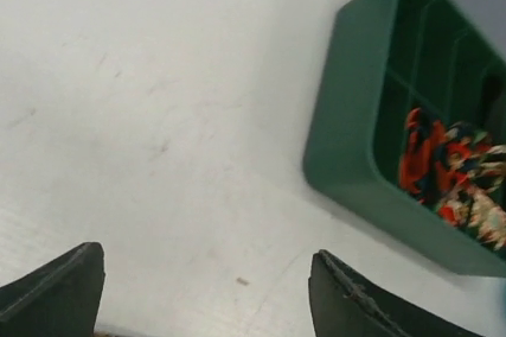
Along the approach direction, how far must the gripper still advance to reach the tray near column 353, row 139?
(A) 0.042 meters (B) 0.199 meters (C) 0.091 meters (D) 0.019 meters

B

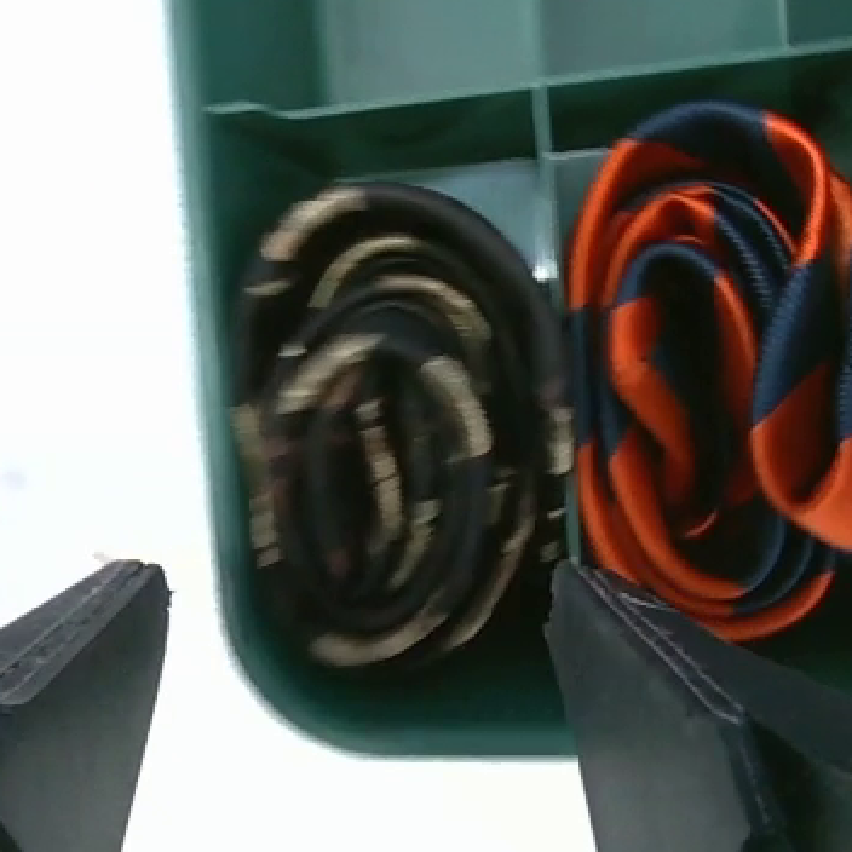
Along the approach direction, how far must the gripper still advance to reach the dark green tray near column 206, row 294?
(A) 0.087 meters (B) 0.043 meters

B

